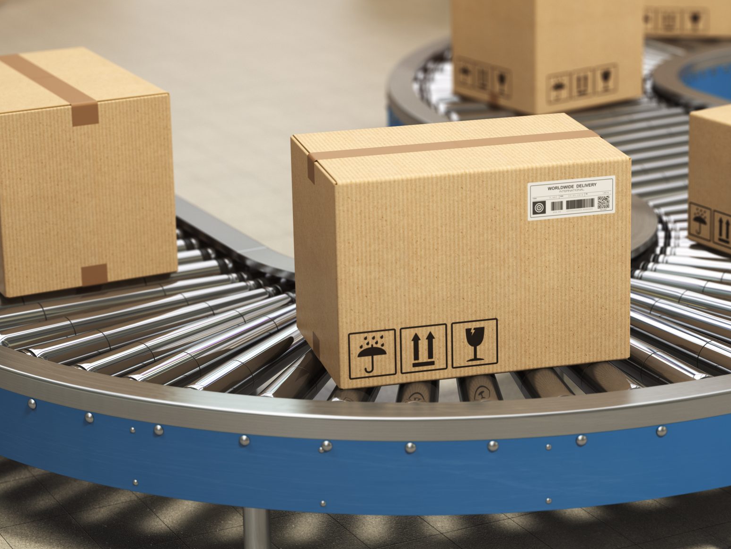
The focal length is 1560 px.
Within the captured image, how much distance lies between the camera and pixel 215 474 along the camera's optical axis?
307 cm

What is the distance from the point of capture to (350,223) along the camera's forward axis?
2.98m

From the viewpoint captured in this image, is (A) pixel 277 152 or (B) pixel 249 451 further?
(A) pixel 277 152

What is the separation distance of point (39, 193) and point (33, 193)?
12 mm

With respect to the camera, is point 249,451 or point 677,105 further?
point 677,105

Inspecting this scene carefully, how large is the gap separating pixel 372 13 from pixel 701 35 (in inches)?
116

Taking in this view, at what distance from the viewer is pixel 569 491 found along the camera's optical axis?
3.04m

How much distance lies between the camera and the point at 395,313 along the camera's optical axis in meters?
3.09

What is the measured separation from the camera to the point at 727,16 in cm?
603

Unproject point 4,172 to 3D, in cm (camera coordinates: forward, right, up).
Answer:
(354, -81, 23)

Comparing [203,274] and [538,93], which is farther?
[538,93]

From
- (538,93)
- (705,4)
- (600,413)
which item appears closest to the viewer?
(600,413)

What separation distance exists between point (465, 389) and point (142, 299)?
0.90 metres

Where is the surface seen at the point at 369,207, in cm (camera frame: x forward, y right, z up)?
(298, 1, 13)

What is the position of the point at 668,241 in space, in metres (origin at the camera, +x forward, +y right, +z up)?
(4.08, 0.80, 0.09)

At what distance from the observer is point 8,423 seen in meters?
3.30

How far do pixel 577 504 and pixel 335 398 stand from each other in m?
0.53

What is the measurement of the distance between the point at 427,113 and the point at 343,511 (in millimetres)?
2279

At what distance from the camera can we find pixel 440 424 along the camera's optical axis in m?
2.96

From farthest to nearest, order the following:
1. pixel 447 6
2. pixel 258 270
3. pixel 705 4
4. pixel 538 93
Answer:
pixel 447 6 > pixel 705 4 > pixel 538 93 > pixel 258 270

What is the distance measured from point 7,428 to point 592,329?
1238mm

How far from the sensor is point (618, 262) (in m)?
3.16

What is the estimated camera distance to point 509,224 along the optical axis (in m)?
3.07
